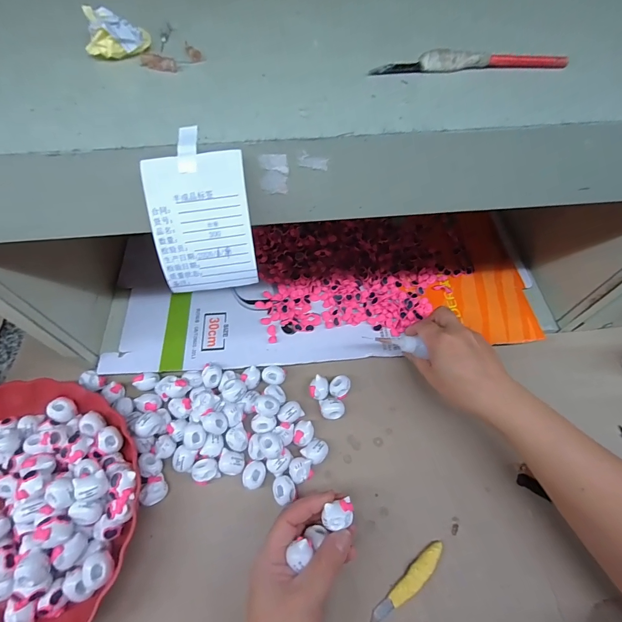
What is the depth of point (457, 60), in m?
0.210
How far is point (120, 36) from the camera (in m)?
0.206
